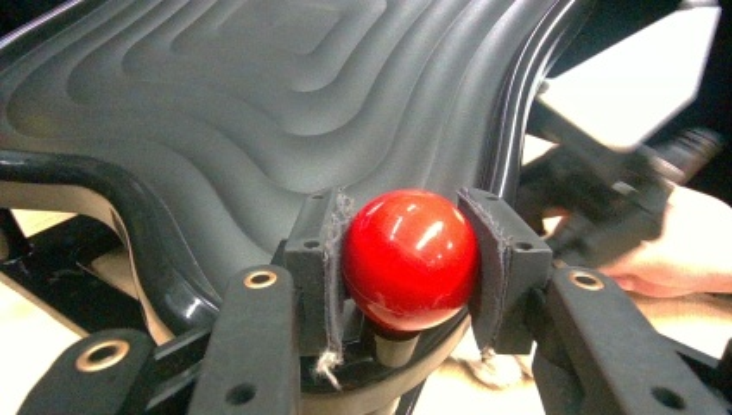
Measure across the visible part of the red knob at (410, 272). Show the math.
True size: about 3.2 cm
Edges: (410, 191), (410, 331)
Size in the image = 331 - 191 = 140 px
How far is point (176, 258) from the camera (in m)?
0.127
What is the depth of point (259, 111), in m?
0.185
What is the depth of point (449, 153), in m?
0.171
